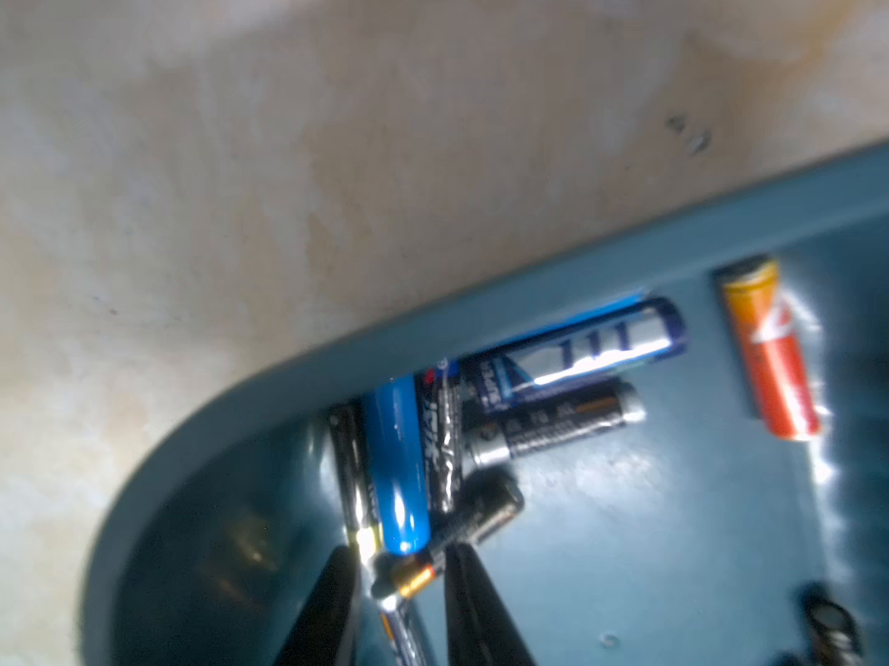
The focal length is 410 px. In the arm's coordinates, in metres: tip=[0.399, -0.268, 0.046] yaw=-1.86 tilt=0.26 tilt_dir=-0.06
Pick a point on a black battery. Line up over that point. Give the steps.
Black battery: pixel (481, 516)
Spot straight below the gripper: (414, 537)
Error right in the picture ≈ 0.018 m
Error up in the picture ≈ 0.000 m
Picture right, in the arm's axes = (cos(yaw), sin(yaw)) = (cos(-1.86), sin(-1.86)) = (-0.285, -0.958)
Picture up, in the arm's axes = (-sin(yaw), cos(yaw)) = (0.958, -0.285)
Move = error right * picture right + error up * picture up = 0.018 * (-0.285, -0.958) + 0.000 * (0.958, -0.285) = (-0.005, -0.017) m
Goal = tip + move = (0.399, -0.268) + (-0.005, -0.017) = (0.394, -0.285) m
Length of the move = sqrt((-0.005)^2 + (-0.017)^2) = 0.018 m
Lined up before the move (within 0.02 m)? 0.018 < 0.02, so yes
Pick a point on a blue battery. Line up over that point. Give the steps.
Blue battery: pixel (398, 464)
Spot straight below the gripper: (414, 537)
Error right in the picture ≈ -0.004 m
Error up in the picture ≈ 0.018 m
Picture right, in the arm's axes = (cos(yaw), sin(yaw)) = (cos(-1.86), sin(-1.86)) = (-0.285, -0.958)
Picture up, in the arm's axes = (-sin(yaw), cos(yaw)) = (0.958, -0.285)
Move = error right * picture right + error up * picture up = -0.004 * (-0.285, -0.958) + 0.018 * (0.958, -0.285) = (0.018, -0.001) m
Goal = tip + move = (0.399, -0.268) + (0.018, -0.001) = (0.417, -0.269) m
Length of the move = sqrt(0.018^2 + (-0.001)^2) = 0.018 m
Lined up before the move (within 0.02 m)? 0.018 < 0.02, so yes
